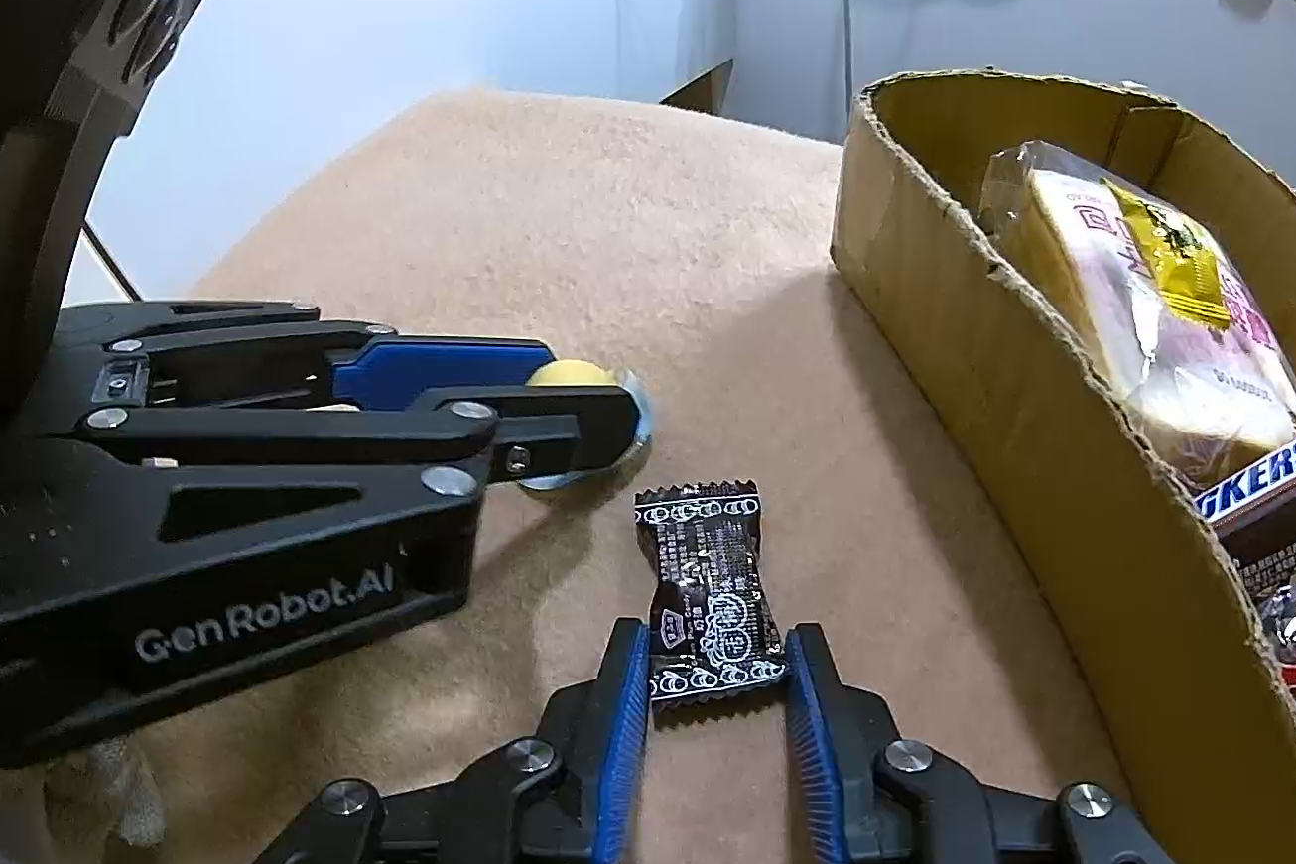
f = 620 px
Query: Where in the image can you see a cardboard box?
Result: 1054,414
